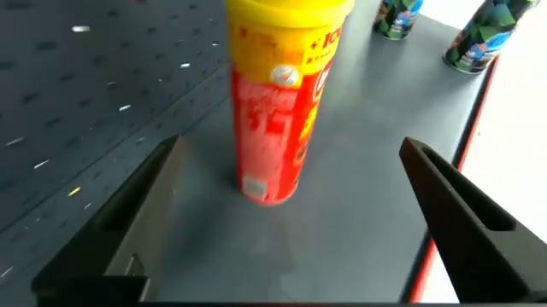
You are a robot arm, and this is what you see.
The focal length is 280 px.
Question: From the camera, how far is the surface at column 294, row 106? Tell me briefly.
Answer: Roughly 18.6 cm.

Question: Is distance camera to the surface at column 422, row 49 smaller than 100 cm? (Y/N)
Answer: Y.

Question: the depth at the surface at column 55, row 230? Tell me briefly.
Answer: I'd say 26.3 cm.

